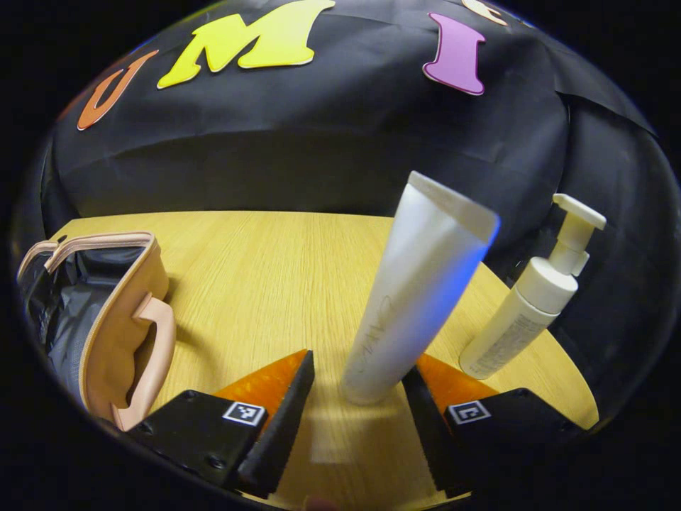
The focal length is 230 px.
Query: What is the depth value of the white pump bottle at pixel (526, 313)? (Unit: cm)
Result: 10.0 centimeters
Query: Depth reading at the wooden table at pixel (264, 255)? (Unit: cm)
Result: 28.6 centimeters
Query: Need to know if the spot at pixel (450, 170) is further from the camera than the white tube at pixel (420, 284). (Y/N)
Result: Y
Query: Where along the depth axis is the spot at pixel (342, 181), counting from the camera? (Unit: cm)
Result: 39.5 centimeters
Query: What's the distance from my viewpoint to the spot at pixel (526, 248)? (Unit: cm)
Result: 49.5 centimeters
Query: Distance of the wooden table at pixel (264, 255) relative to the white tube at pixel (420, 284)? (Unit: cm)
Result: 25.6 centimeters
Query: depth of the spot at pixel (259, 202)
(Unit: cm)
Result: 40.0 centimeters
